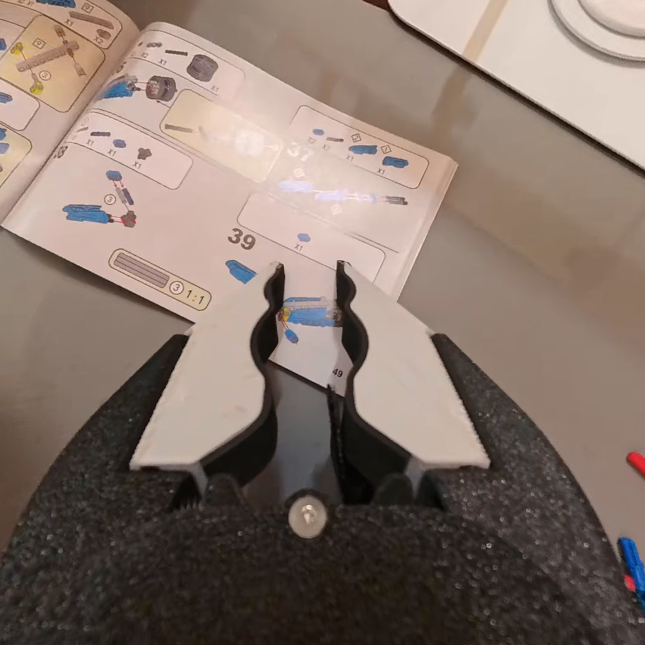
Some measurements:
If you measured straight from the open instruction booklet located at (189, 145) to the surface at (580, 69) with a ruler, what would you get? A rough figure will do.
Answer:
0.20 metres
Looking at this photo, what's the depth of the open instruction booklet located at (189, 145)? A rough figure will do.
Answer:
0.15 metres
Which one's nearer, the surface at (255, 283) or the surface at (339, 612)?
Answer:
The surface at (339, 612)
